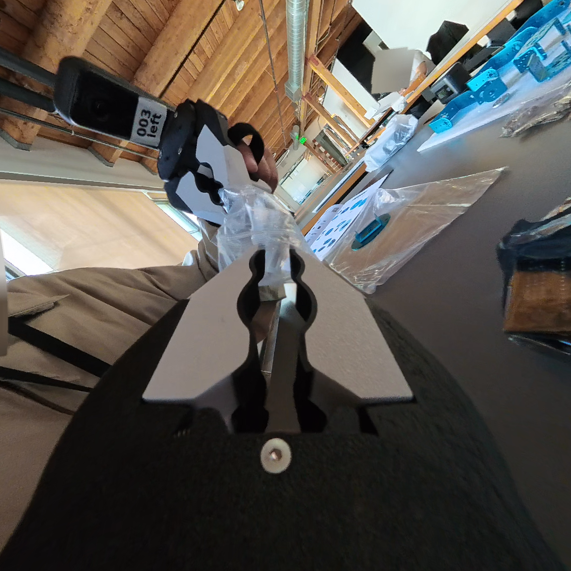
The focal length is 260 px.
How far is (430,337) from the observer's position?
0.580 feet

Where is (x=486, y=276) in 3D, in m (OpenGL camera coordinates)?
(0.132, 0.006, -0.174)

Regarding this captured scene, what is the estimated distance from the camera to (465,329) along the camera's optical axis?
0.16 m

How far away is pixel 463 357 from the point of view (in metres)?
0.15

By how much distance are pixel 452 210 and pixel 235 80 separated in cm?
569.5

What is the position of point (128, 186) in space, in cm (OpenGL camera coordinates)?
(-214.0, 135.5, -347.6)

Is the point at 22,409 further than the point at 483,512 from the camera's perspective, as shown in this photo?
Yes

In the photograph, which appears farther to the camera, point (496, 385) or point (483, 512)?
point (496, 385)

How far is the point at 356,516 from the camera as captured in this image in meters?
0.04

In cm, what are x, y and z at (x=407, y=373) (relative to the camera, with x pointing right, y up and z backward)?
(3.2, -2.3, -7.1)

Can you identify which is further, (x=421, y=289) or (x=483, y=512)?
(x=421, y=289)

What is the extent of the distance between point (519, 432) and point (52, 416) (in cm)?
30.7

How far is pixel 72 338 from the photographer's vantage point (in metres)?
0.28

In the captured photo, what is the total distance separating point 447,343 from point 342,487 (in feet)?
0.48

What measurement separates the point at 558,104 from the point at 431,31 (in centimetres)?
666.9

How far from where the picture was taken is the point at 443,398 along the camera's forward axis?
0.07m

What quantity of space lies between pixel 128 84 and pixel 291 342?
327 mm

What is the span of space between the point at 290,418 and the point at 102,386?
8.12 inches

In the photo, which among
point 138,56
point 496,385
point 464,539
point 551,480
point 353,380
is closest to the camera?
point 464,539

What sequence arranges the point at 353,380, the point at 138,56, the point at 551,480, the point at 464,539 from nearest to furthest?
the point at 464,539
the point at 353,380
the point at 551,480
the point at 138,56

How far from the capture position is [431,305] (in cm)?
19.7

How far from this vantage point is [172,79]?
12.341 feet

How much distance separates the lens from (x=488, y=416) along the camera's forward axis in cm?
11.9
